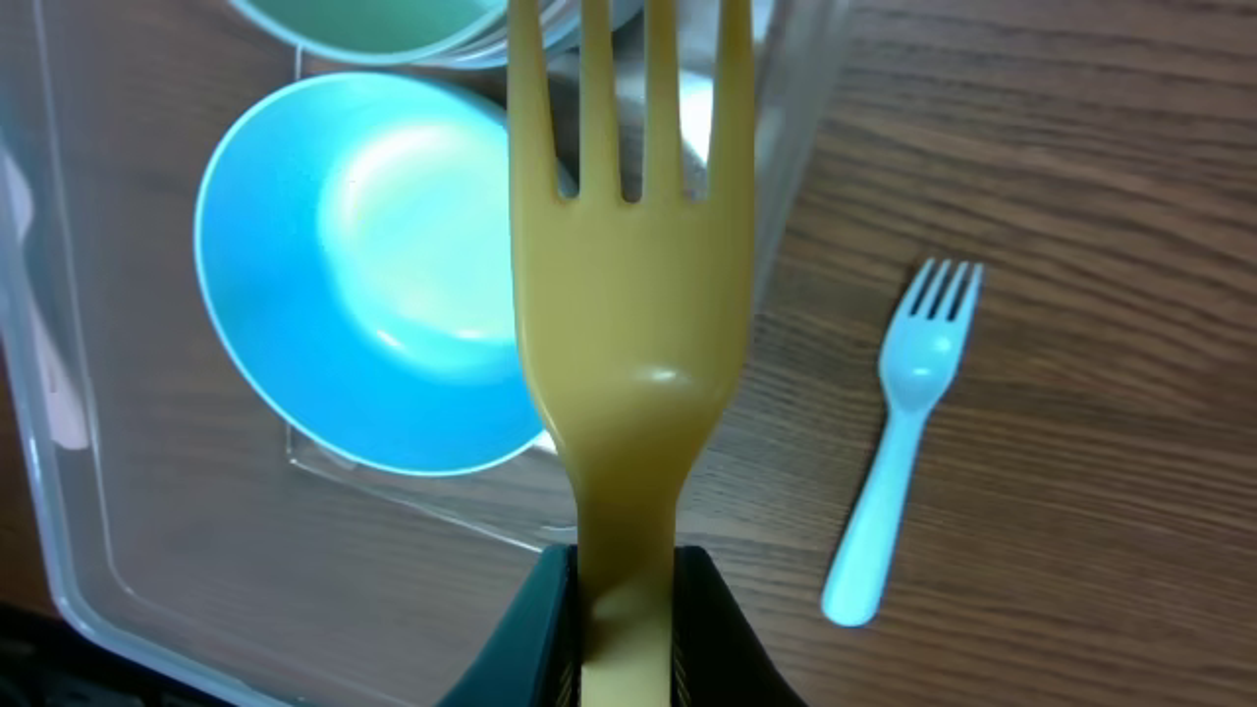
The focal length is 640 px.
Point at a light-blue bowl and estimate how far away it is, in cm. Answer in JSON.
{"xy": [356, 218], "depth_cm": 21.9}
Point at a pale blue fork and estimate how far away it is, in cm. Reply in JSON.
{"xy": [924, 346], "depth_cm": 21.3}
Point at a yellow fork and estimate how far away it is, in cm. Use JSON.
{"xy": [631, 268], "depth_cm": 8.0}
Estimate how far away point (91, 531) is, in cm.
35.2
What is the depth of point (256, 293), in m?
0.202
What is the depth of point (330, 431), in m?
0.208
